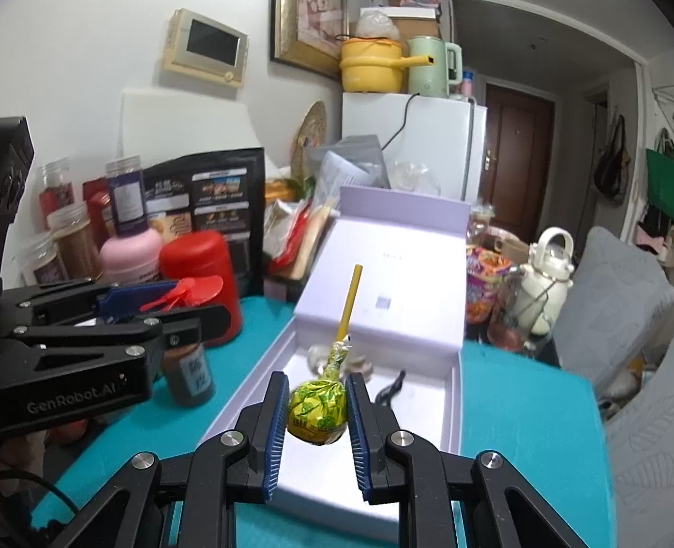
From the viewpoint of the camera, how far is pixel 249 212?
0.45 m

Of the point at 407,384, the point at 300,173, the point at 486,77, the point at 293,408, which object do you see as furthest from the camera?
the point at 486,77

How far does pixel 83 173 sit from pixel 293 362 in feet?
1.48

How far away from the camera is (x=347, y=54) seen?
852 mm

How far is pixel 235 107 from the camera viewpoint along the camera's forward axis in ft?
2.00

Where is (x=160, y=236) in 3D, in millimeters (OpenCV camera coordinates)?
(-267, -62, 397)

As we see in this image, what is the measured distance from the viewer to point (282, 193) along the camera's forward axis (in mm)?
659

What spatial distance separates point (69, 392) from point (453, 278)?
0.43 metres

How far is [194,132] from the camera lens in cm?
51.9

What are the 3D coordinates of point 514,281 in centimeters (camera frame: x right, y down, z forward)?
(29.9, 0.6, 43.8)

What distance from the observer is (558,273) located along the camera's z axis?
1.360 ft

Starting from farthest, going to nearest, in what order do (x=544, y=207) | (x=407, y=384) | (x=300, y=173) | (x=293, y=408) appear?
1. (x=544, y=207)
2. (x=300, y=173)
3. (x=407, y=384)
4. (x=293, y=408)

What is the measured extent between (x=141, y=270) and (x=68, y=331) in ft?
1.07

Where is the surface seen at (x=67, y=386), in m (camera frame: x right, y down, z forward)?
(-0.079, 0.031, 0.056)

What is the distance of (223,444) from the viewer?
0.217 feet

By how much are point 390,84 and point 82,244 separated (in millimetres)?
999

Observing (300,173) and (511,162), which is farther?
(511,162)

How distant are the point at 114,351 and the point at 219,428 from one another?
203 millimetres

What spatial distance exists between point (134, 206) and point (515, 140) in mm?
3913

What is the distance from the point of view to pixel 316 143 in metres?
0.76

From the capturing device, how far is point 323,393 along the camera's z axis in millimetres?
104

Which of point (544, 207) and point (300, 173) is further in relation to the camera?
point (544, 207)

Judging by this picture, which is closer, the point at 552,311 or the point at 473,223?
the point at 552,311
